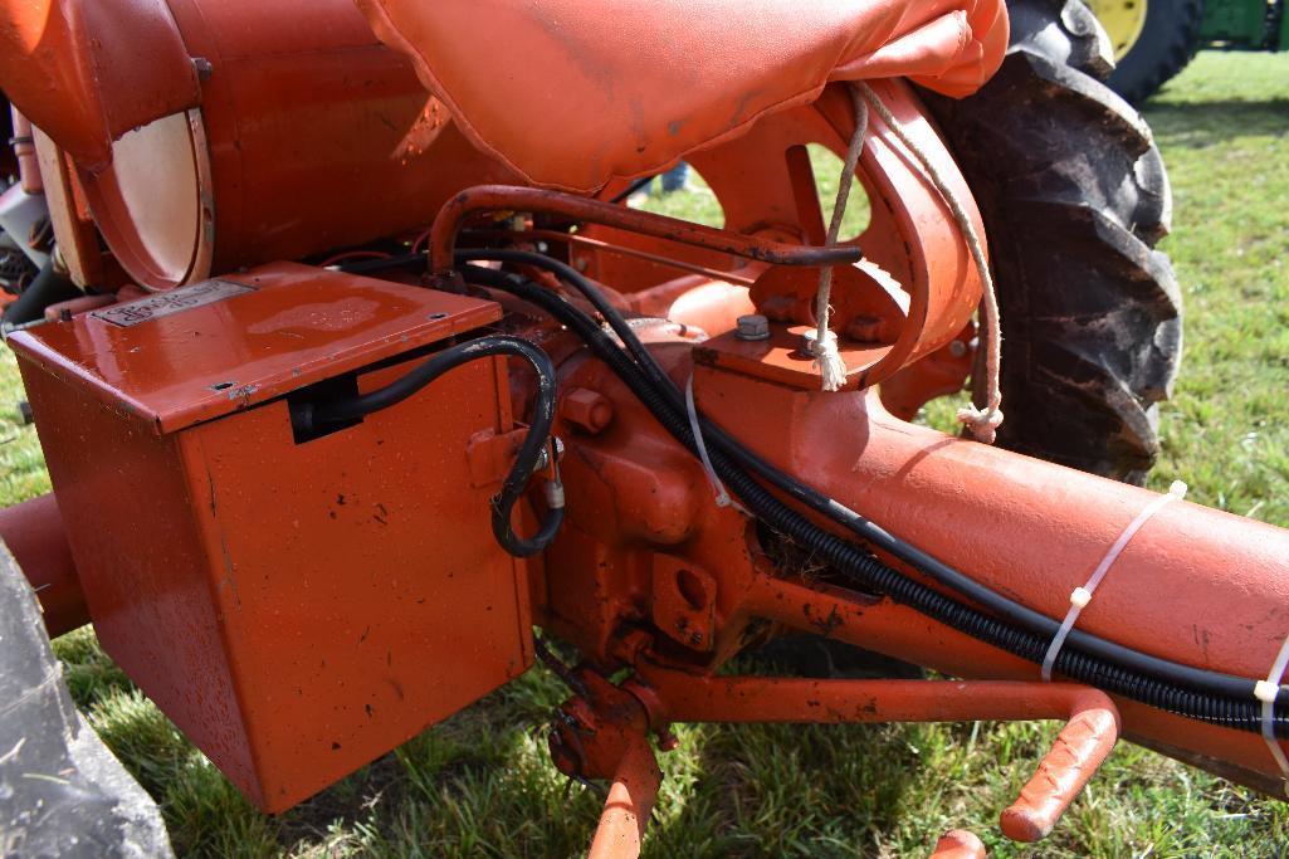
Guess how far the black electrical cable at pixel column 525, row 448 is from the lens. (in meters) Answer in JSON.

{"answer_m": 1.20}

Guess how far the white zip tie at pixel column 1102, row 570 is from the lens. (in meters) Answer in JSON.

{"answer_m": 1.13}

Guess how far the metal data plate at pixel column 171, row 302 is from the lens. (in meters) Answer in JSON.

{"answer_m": 1.30}

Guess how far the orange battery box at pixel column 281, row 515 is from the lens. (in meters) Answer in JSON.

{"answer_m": 1.15}

